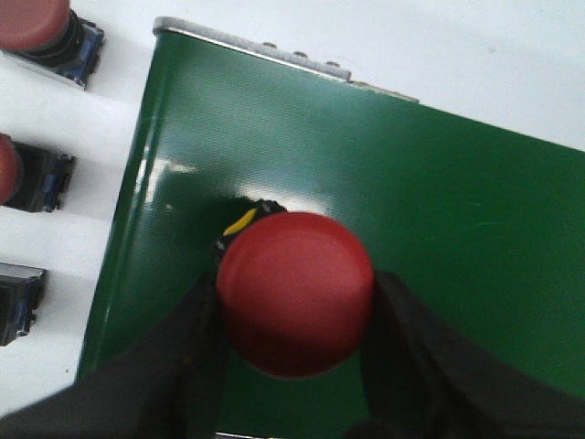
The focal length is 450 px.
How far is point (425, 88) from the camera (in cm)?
27.0
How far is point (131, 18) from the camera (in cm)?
23.7
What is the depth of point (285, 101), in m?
0.184
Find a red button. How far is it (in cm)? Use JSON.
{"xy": [295, 276], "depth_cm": 10.5}
